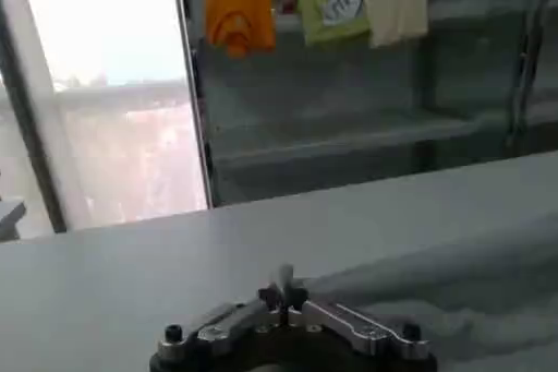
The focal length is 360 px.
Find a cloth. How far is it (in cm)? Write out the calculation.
Location: (240, 25)
Endpoints: (206, 28), (274, 28)
Size in pixels = 274 - 206 = 68 px
Physical size ~ 18.0 cm
Depth = focal length * physical size / size in pixels = 360 * 18.0 / 68 = 95.3 cm
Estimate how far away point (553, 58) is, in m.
1.588
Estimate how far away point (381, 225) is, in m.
0.441
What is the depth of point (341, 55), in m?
1.396
